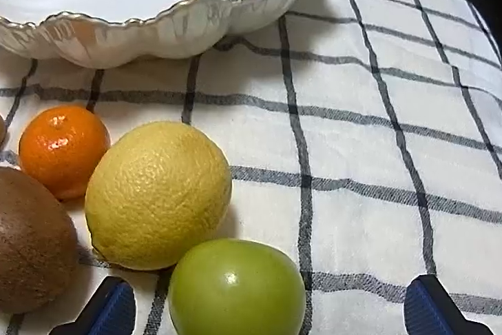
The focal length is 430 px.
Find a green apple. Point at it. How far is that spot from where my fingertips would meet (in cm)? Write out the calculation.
Where the fingertips would meet: pixel (272, 282), depth ≈ 12.9 cm
Green apple: pixel (237, 303), depth ≈ 12.5 cm
Ahead = object depth − fingertip depth = 12.5 − 12.9 = -0.4 cm
Right of the fingertips ≈ -1.1 cm
Down from the fingertips ≈ 0.6 cm
Total distance = √(ahead² + right² + down²) = √((-0.4)² + (-1.1)² + 0.6²) = 1.3 cm
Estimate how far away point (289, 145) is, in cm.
22.5
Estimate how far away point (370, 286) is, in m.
0.176
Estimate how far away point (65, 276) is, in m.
0.147
